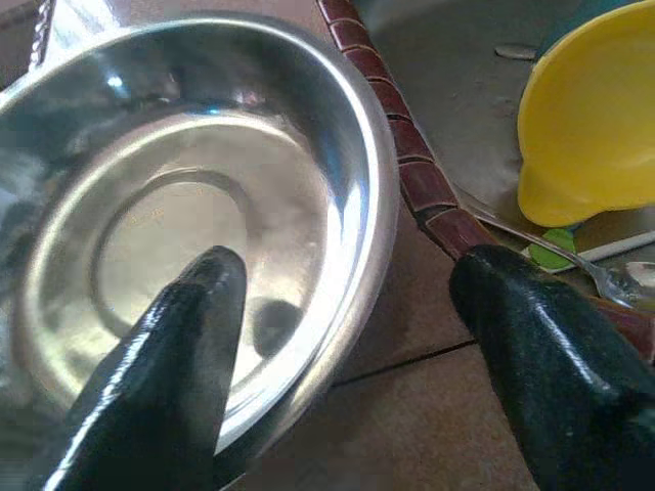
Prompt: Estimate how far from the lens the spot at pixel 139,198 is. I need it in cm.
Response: The spot at pixel 139,198 appears at a camera distance of 16.6cm.

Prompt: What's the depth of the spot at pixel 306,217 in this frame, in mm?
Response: The distance between the lens and the spot at pixel 306,217 is 139mm.

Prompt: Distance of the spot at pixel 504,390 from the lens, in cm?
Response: The distance from the camera to the spot at pixel 504,390 is 7.8cm.

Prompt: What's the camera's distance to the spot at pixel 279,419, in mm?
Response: In camera coordinates, the spot at pixel 279,419 has a depth of 79mm.

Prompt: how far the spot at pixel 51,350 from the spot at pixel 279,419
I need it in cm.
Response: The vector from the spot at pixel 51,350 to the spot at pixel 279,419 has a length of 10.3cm.

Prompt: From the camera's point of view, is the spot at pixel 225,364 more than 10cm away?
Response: no

